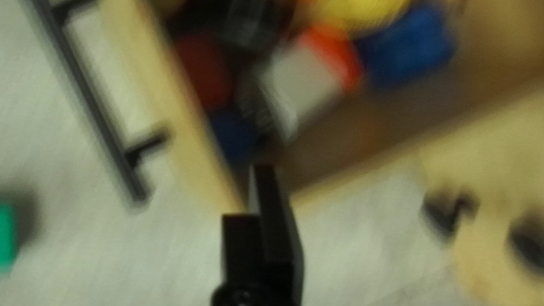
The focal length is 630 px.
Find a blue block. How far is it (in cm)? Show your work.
Location: (404, 51)
Endpoints: (364, 67), (447, 25)
Apparent span = √((447 − 364)² + (67 − 25)²) = 93 px
True span ≈ 5.2 cm
Distance = focal length × true span / apparent span = 630 × 5.2 / 93 = 35.2 cm
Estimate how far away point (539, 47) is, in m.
0.299
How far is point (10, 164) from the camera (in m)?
0.363
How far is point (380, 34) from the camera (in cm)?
36.0
